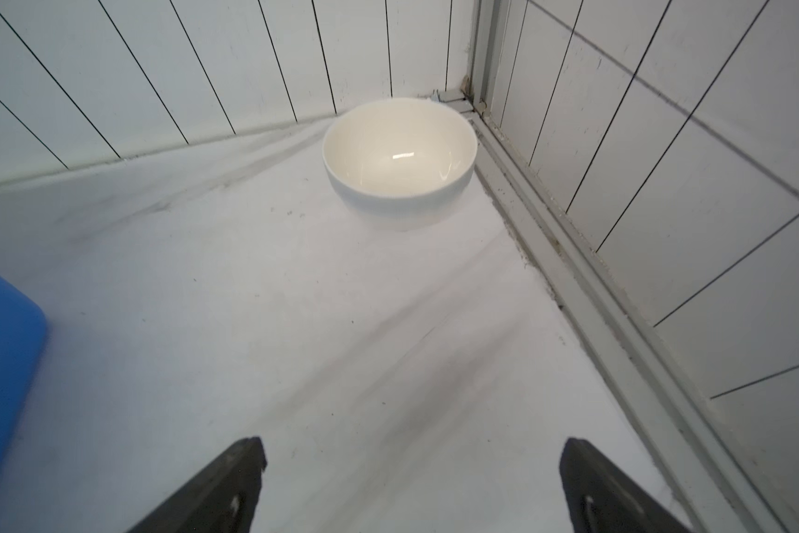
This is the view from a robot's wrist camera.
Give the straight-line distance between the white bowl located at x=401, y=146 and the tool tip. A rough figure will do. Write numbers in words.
Two hundred ninety millimetres

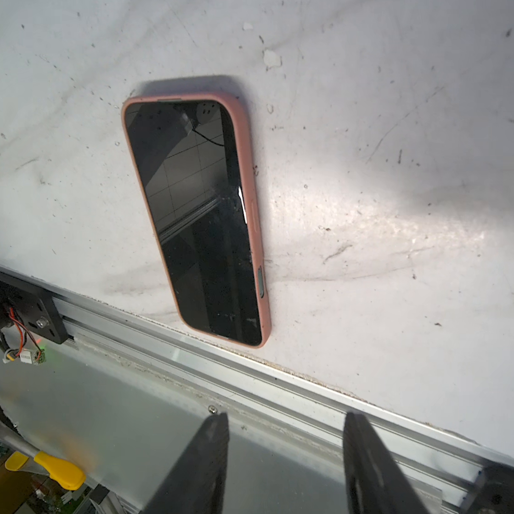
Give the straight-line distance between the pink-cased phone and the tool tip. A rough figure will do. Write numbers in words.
One hundred twenty-seven millimetres

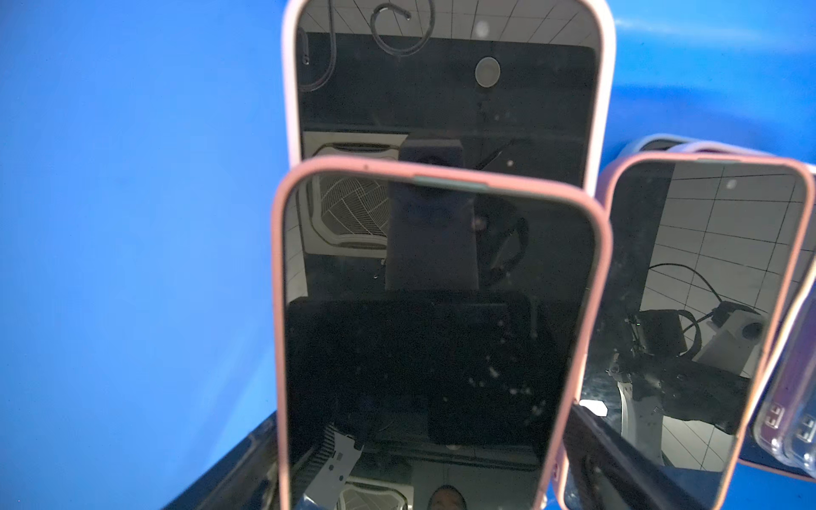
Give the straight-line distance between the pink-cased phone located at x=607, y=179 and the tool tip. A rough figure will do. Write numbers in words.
One hundred two millimetres

